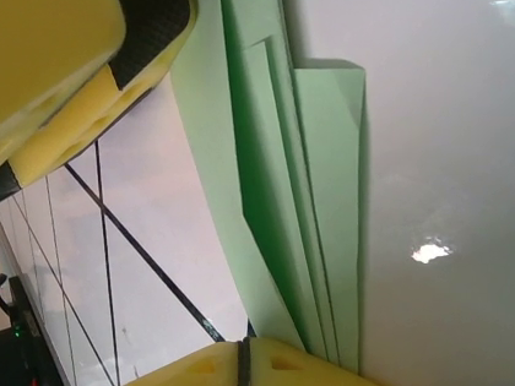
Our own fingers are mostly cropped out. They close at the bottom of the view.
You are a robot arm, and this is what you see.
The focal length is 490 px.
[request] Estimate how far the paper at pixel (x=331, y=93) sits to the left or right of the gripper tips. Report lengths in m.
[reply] 0.012 meters right
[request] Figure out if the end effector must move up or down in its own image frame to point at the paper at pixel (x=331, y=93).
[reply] Up
